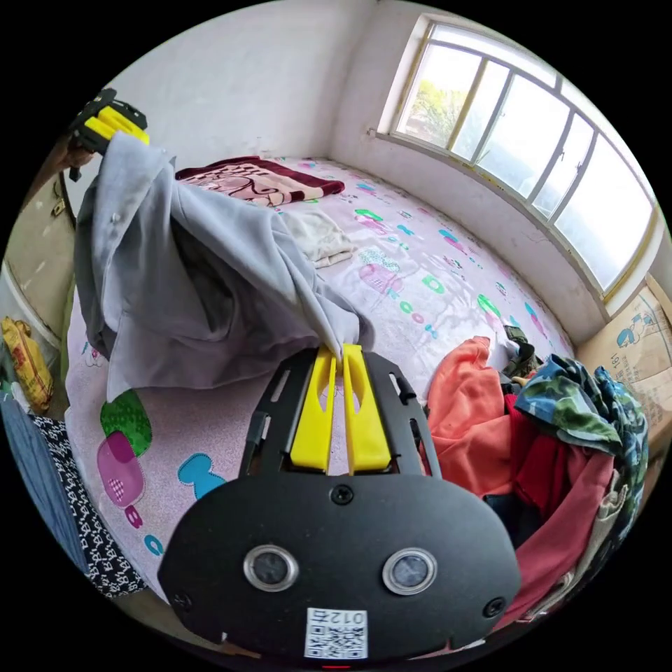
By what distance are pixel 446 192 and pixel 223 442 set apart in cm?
208.2

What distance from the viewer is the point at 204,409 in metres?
0.31

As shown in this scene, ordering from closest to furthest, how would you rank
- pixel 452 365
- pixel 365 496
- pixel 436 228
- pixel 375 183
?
1. pixel 365 496
2. pixel 452 365
3. pixel 436 228
4. pixel 375 183

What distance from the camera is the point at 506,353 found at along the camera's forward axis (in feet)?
1.94

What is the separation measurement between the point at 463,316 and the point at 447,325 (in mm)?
118

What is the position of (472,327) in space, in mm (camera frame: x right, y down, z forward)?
(484, -50, 604)

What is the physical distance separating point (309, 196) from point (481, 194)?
1.39m

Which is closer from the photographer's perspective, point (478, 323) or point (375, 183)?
point (478, 323)

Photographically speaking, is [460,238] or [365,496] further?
[460,238]

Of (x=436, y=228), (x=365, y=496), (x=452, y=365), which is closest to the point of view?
(x=365, y=496)

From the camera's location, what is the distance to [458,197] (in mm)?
1192

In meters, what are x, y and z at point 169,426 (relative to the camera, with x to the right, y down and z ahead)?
(-0.317, 0.160, 0.268)

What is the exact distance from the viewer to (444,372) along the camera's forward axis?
45.2cm

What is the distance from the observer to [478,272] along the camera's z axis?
0.89 meters

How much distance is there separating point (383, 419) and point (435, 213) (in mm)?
1838

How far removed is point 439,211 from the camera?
1.38 meters

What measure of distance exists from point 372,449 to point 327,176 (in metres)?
1.79

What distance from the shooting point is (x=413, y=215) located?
1091 mm

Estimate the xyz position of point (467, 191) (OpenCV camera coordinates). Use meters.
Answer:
(1.076, -1.234, 1.106)

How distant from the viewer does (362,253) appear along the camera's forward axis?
2.196ft

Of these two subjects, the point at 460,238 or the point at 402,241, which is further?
the point at 460,238

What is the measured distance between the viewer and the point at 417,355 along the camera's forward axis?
18.95 inches

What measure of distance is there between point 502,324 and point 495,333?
4.74 inches
